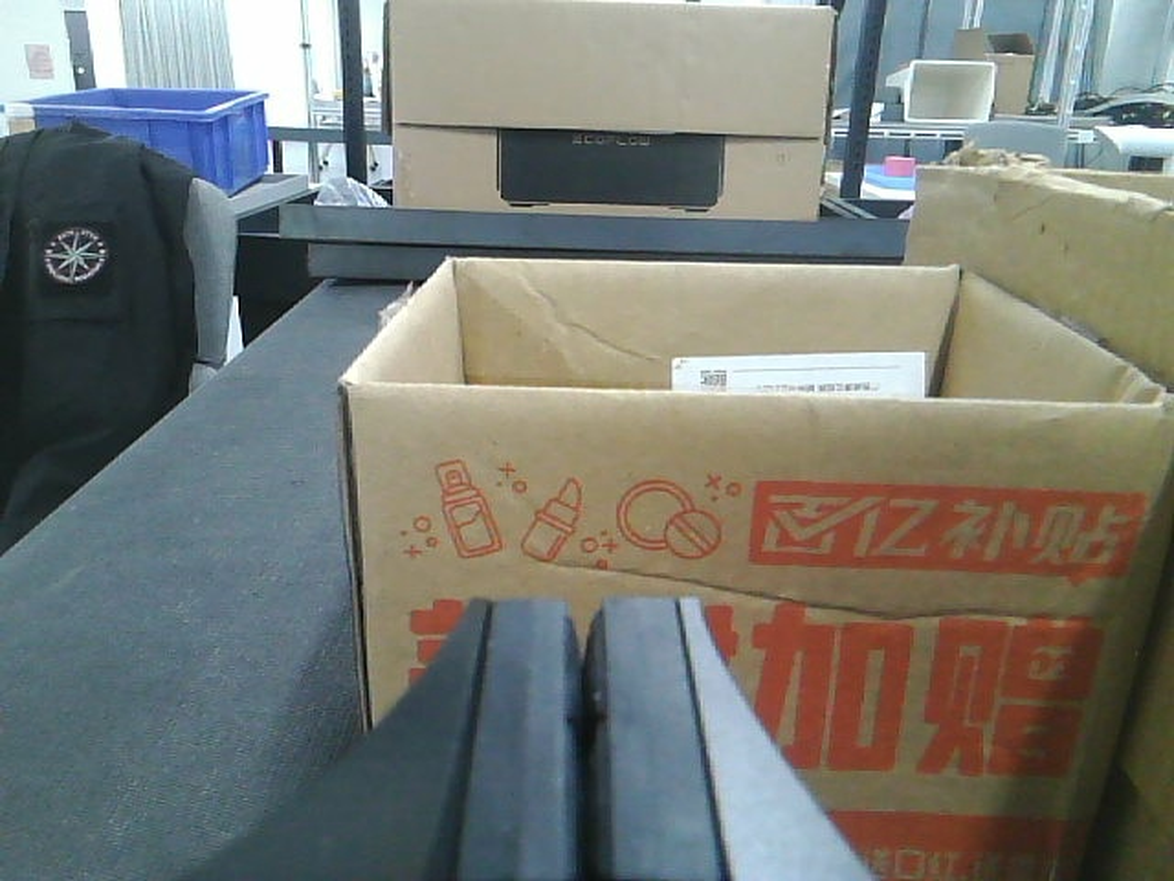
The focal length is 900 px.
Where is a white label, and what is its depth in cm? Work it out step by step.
Pixel: (798, 377)
Opposite edges: (672, 375), (927, 375)
Apparent span = 927 - 672 = 255 px
Actual span ≈ 10.1 cm
Depth = focal length × actual span / apparent span = 900 × 10.1 / 255 = 35.6 cm
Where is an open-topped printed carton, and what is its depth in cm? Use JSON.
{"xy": [771, 553], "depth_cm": 23.3}
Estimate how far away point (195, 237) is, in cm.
114.3
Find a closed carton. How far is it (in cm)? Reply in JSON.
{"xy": [606, 101], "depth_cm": 97.7}
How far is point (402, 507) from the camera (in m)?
0.237
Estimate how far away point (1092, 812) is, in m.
0.254
